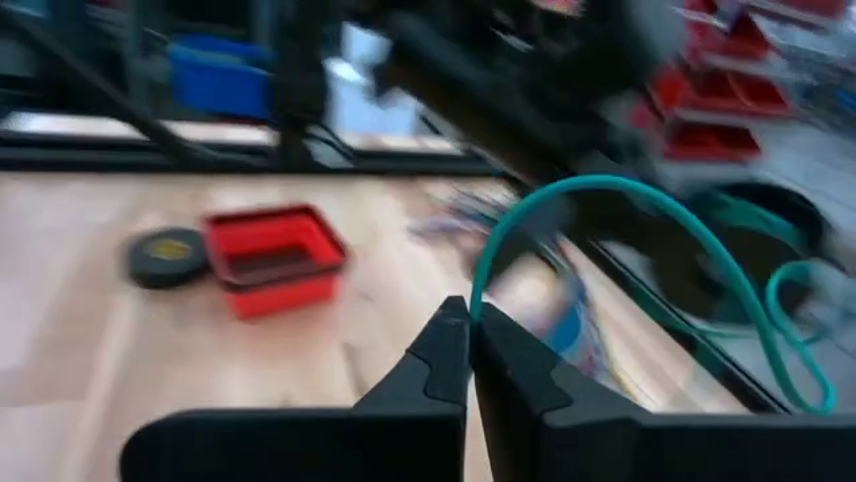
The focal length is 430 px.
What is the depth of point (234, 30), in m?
2.45
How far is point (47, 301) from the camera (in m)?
0.35
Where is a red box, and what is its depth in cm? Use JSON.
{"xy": [277, 255], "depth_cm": 45.8}
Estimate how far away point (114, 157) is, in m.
0.54
